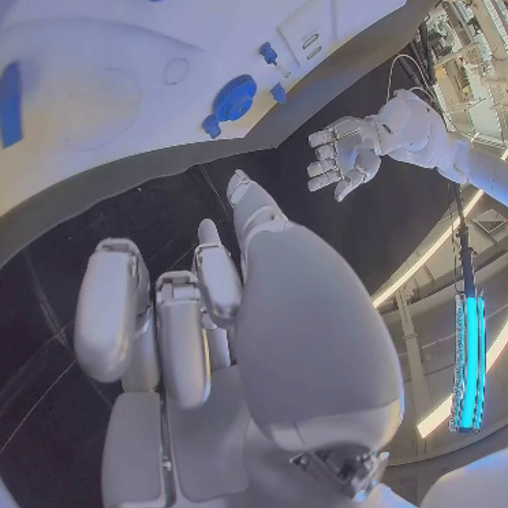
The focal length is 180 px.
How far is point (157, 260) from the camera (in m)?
0.686
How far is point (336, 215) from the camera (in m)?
1.021
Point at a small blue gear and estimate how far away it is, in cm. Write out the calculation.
Location: (234, 100)
Edges: (216, 118), (253, 81)
Apparent size = sqrt((253 - 216)**2 + (118 - 81)**2) = 52 px
True size ~ 5.8 cm
Distance = focal length * true size / apparent size = 180 * 5.8 / 52 = 20.1 cm
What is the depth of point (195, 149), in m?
0.272
